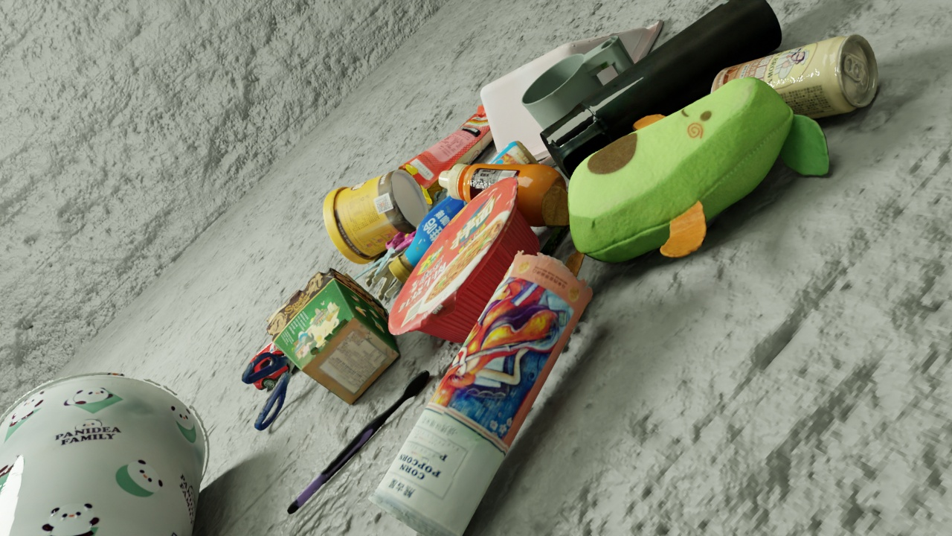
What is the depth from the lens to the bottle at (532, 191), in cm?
74.9
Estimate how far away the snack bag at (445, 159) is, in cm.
106.8
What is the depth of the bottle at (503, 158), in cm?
82.2
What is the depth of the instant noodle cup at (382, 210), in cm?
99.1
